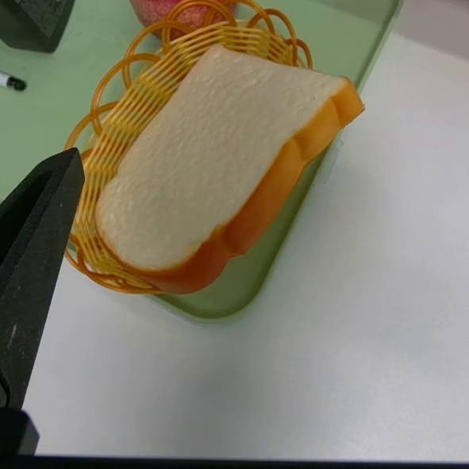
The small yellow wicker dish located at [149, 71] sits 30.4 cm from the camera.
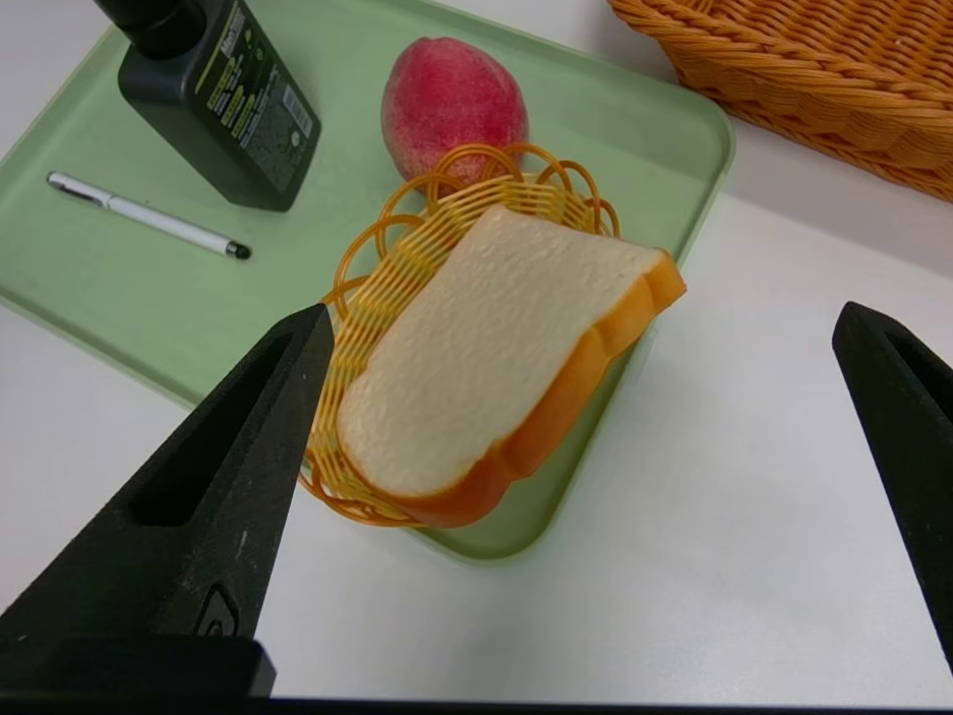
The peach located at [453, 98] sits 29.5 cm from the camera.
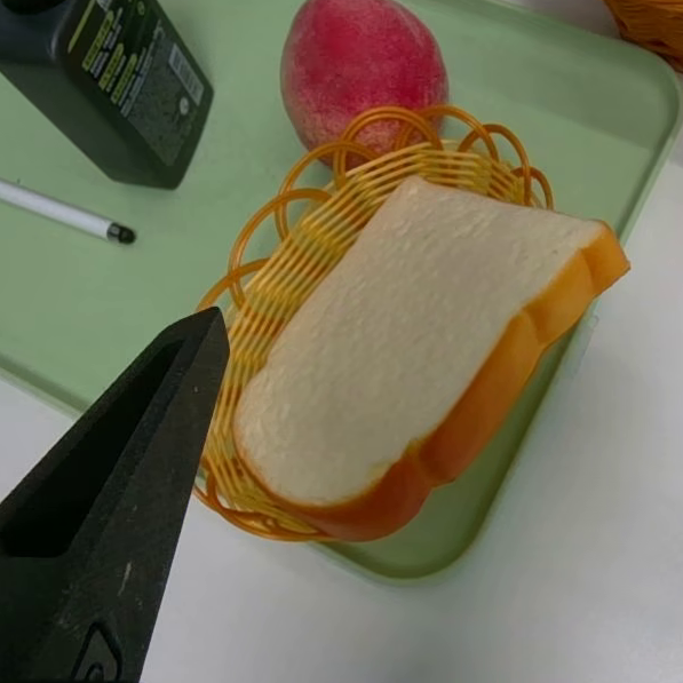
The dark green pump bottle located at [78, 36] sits 27.6 cm from the camera.
